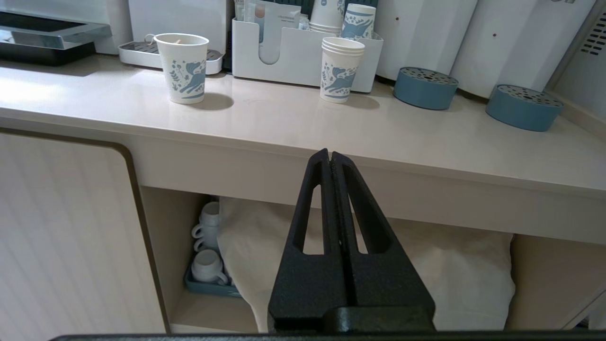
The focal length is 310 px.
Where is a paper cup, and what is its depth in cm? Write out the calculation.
Location: (358, 22)
Edges: (343, 19), (373, 24)
Size in pixels = √((373 - 343)² + (24 - 19)²) = 30 px
Real size ≈ 5.6 cm
Distance = focal length · real size / size in pixels = 310 · 5.6 / 30 = 57.9 cm
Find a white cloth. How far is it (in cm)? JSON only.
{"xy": [459, 257], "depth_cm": 69.1}
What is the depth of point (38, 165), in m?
0.437
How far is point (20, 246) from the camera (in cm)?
53.5
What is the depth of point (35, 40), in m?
0.484
